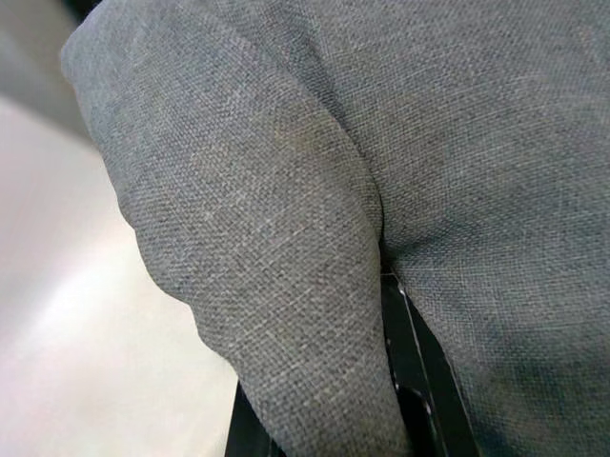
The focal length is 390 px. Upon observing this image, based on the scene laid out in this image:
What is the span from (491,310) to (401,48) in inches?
2.19

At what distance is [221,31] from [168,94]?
18 millimetres

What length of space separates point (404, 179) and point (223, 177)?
1.47 inches

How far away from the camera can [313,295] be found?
0.198 ft

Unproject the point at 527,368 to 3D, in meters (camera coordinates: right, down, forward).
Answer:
(0.042, 0.027, 0.073)

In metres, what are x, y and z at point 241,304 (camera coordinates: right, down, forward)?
(-0.011, 0.012, 0.062)

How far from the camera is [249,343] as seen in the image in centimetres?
6.0

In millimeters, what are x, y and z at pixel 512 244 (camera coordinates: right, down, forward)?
(40, 3, 75)

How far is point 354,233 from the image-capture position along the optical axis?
0.066 meters

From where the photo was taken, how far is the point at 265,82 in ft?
0.247

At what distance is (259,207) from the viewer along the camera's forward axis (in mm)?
65

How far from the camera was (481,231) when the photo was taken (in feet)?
0.254

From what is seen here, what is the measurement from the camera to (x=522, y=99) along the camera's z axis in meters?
0.071

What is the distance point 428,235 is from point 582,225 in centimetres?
2.7

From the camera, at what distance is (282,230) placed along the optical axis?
2.50 inches

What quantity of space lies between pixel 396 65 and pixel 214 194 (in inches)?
1.78

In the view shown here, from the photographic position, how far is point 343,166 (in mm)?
75
